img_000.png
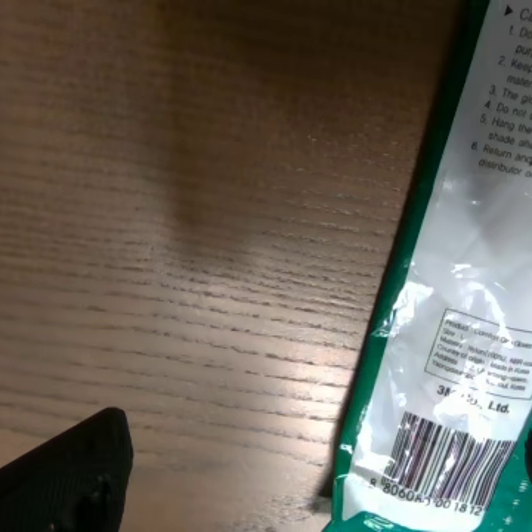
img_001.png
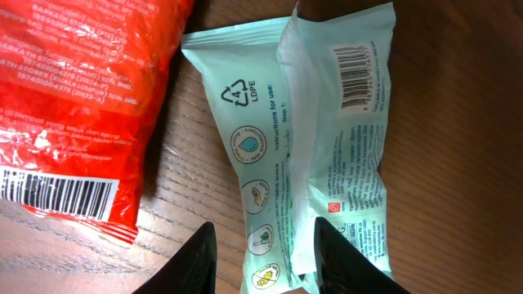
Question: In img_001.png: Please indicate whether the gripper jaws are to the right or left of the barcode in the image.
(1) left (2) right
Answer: (2)

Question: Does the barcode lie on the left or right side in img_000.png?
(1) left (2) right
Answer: (2)

